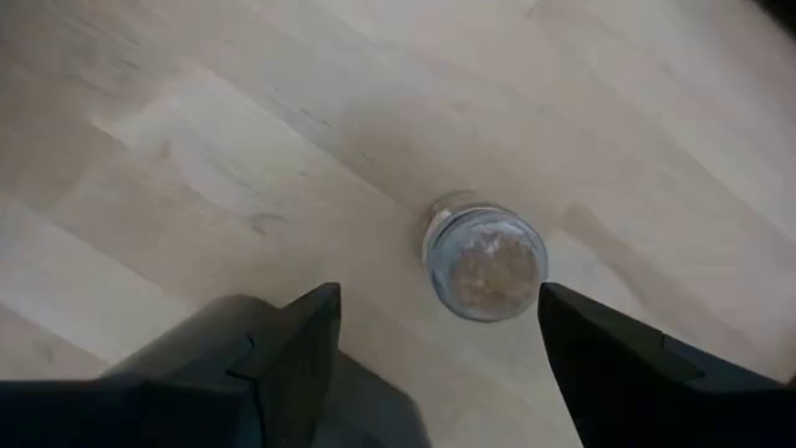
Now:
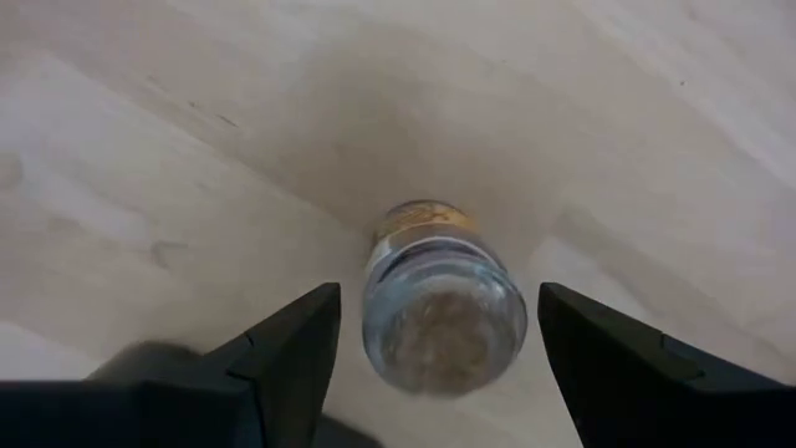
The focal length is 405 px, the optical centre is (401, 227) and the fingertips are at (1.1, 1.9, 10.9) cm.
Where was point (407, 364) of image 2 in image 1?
[464, 287]
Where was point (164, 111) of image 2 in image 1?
[282, 114]
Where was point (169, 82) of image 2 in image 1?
[289, 93]
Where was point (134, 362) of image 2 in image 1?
[219, 315]
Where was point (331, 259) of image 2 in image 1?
[390, 235]
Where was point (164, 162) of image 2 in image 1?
[275, 152]
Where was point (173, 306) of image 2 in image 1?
[262, 267]
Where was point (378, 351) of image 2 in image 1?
[444, 280]
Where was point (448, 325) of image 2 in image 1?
[495, 258]
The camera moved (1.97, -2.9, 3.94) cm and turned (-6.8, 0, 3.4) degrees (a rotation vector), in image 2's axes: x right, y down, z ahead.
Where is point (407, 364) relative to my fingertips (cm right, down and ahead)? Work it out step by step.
In image 1: (464, 287)
Lens distortion: small
Corrected for the turn = (464, 287) rotated by (6.8, 0, -3.4) degrees = (465, 235)
Disparity in y = 235 - 364 = -129 px
Pixels from centre = 235 - 227 = 8 px
Depth = (focal length * move down - pixels from centre * move ahead) / disparity = (405 * (-2.9) - 8 * 3.94) / (-129) = (-1174.5 - 31.52) / (-129) = -1206.02 / (-129) = 9.3 cm
Right of the camera = (x - centre x) * depth / focal length = (407 - 401) * 9.3 / 405 = 0.1 cm
Down from the camera = (y - centre y) * depth / focal length = (364 - 227) * 9.3 / 405 = 3.1 cm
Offset = (right, down, depth) - fingertips = (0.1, 3.1, 9.3) - (1.1, 1.9, 10.9) = (-1.0, 1.2, -1.6) cm
Is that point where the fingertips would close? yes
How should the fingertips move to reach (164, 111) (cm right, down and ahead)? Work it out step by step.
In image 1: (282, 114)
Lens distortion: small
Corrected for the turn = (282, 114) rotated by (6.8, 0, -3.4) degrees = (269, 68)
Disparity in x = 269 - 164 = 105 px
Pixels from centre = 269 - 401 = -132 px
Depth = (focal length * move right - pixels from centre * move ahead) / disparity = (405 * 1.97 - (-132) * 3.94) / 105 = (797.85 - (-520.08)) / 105 = 1317.93 / 105 = 12.6 cm
Right of the camera = (x - centre x) * depth / focal length = (164 - 401) * 12.6 / 405 = -7.4 cm
Down from the camera = (y - centre y) * depth / focal length = (111 - 227) * 12.6 / 405 = -3.6 cm
Offset = (right, down, depth) - fingertips = (-7.4, -3.6, 12.6) - (1.1, 1.9, 10.9) = (-8.5, -5.5, 1.7) cm
Is that point where the fingertips would close? no
